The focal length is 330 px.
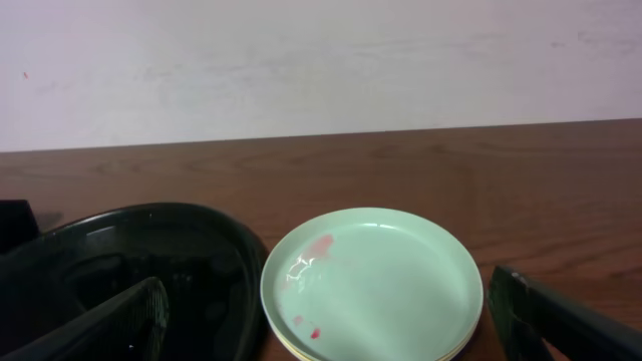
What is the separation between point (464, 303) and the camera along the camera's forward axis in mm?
261

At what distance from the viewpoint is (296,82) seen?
1.931 feet

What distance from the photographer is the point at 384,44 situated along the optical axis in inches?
21.11

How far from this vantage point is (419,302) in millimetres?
274

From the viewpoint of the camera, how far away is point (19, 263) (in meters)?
0.383

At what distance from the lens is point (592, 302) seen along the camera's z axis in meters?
0.264

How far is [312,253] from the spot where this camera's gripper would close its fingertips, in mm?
242

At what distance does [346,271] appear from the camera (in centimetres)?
31.2

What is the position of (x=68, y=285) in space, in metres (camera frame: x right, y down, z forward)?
(-0.271, 0.116, 0.350)

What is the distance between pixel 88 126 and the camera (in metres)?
0.698

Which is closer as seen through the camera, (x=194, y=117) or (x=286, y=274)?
(x=286, y=274)

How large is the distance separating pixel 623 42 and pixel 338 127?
45.6 cm

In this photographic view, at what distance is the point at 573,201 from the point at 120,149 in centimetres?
78.8

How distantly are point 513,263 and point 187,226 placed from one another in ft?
1.194

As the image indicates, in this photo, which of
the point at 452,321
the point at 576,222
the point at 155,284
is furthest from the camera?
the point at 576,222

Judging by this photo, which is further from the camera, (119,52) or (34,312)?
(119,52)

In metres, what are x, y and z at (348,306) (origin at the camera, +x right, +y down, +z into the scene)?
(0.026, 0.109, 0.279)

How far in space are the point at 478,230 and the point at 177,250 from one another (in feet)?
1.113

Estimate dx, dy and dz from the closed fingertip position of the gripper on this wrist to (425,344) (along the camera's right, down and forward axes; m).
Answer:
(0.081, 0.089, 0.146)

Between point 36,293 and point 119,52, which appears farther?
point 119,52

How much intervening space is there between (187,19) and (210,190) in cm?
30.4

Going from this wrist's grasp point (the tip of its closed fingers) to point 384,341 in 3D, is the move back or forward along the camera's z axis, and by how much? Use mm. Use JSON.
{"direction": "forward", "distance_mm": 153}

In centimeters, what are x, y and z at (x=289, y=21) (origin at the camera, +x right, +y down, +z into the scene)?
(-4.7, -26.1, 53.8)

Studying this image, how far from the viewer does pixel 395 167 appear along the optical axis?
0.488 metres

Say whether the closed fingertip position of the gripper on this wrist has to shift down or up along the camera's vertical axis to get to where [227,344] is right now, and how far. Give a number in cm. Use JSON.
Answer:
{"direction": "down", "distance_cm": 10.1}

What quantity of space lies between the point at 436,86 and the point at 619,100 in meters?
0.294

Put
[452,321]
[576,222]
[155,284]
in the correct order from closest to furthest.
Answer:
[155,284] < [452,321] < [576,222]
